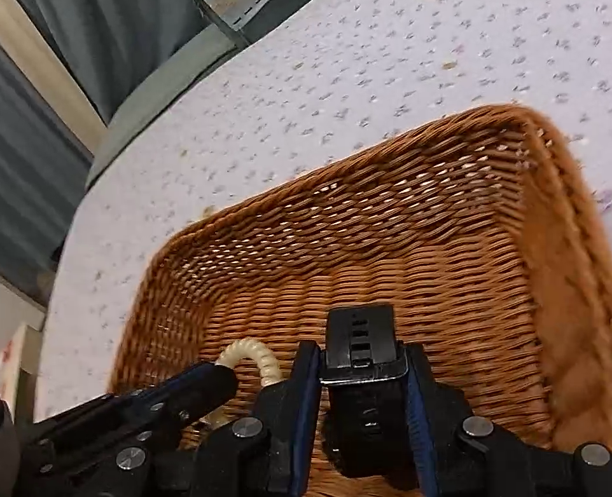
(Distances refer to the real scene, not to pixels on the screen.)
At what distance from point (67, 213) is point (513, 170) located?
7.962ft

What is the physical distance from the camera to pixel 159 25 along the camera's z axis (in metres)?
1.78

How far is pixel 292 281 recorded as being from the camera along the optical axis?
0.27 metres

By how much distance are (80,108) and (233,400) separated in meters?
2.06

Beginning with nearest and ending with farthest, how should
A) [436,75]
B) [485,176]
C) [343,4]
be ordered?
1. [485,176]
2. [436,75]
3. [343,4]

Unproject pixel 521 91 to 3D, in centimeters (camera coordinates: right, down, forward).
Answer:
(17.1, -13.0, 26.3)

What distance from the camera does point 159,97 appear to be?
1.24 m

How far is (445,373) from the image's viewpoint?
0.16m

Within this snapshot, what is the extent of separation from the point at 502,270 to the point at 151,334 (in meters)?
0.24

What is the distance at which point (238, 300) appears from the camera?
28.8 centimetres

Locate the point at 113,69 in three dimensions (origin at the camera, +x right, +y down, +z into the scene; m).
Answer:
(-1.081, -0.961, 1.794)

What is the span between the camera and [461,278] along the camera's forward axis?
0.19 m

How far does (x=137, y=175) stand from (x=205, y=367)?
0.59 metres

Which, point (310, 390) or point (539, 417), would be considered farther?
point (539, 417)

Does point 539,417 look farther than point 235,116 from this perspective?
No

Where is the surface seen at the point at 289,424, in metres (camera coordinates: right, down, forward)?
(-0.005, 0.040, 0.082)

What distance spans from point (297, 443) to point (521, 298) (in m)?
0.13

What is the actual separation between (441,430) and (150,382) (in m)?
0.23

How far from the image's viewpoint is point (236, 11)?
861mm

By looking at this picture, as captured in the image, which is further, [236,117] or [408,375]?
[236,117]

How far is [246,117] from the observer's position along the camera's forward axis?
1.715 feet

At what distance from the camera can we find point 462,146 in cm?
17.9

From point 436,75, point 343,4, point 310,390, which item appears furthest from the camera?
point 343,4
